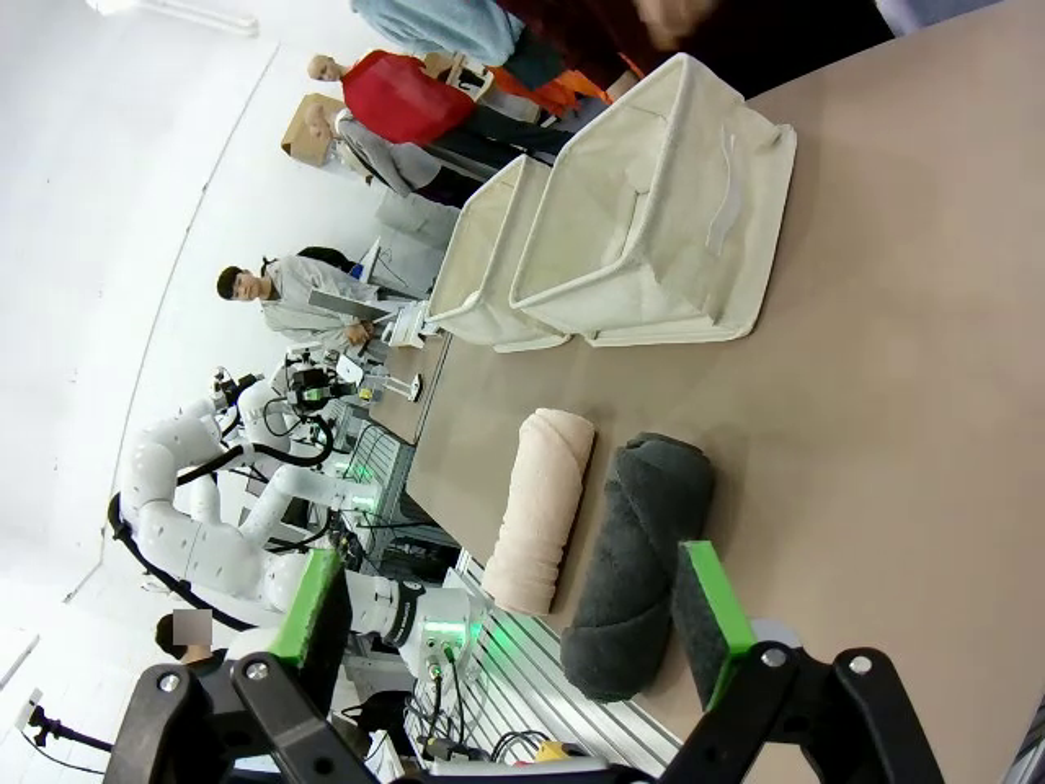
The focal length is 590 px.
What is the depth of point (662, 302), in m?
0.463
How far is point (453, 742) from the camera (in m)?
0.971
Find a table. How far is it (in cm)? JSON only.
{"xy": [915, 378], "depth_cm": 31.2}
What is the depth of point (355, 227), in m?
4.576
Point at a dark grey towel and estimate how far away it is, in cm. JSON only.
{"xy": [642, 554], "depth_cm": 41.6}
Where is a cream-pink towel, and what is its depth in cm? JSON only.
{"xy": [536, 512], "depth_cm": 59.3}
